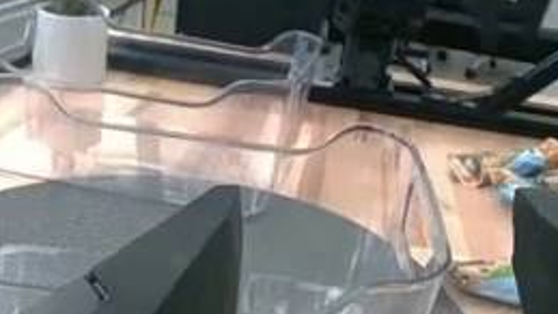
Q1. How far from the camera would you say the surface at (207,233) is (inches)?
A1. roughly 3.5 in

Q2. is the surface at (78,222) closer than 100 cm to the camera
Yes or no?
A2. yes

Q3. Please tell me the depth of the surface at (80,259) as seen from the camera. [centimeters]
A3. roughly 38.1 cm

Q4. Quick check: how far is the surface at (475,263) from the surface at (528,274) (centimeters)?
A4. roughly 31.4 cm

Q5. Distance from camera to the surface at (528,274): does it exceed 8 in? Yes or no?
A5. no

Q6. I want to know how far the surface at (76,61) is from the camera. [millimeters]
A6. roughly 578 mm

